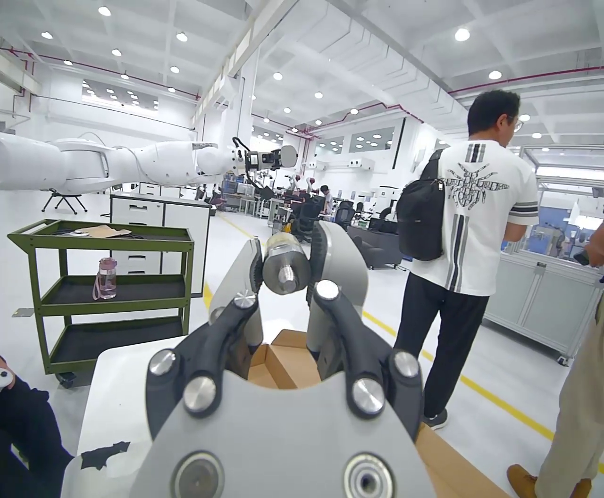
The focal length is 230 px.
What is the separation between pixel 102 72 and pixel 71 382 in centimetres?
745.0

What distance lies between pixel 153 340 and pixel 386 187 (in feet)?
11.08

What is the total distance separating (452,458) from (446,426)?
0.91 meters

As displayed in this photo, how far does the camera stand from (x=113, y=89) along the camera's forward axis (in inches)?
217.17

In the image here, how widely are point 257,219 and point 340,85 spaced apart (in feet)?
11.51

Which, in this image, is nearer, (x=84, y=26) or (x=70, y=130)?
(x=84, y=26)

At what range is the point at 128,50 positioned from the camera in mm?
4350

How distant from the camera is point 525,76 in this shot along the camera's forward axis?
108.45 inches

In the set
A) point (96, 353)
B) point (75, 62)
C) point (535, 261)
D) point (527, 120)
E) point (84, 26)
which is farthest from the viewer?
point (75, 62)

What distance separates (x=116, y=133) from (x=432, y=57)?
23.598ft

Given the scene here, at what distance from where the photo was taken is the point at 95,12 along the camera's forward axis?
3.26 meters

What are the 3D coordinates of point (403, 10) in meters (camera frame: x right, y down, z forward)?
(1.336, -2.783, 2.480)

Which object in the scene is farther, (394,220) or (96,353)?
(394,220)

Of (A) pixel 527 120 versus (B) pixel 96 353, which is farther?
(A) pixel 527 120

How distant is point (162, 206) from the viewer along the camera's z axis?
170.3cm

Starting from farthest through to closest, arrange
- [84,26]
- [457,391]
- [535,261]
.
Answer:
[84,26], [535,261], [457,391]

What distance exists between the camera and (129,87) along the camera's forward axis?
217.45 inches

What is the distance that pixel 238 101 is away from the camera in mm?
3967

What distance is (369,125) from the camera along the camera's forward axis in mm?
5707

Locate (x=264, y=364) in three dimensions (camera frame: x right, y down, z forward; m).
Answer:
(-0.084, 0.356, 0.636)

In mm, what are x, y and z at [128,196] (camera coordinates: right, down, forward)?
(-1198, -312, 1591)

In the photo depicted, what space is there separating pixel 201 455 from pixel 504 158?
1.11 meters

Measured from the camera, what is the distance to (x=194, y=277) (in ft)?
6.48
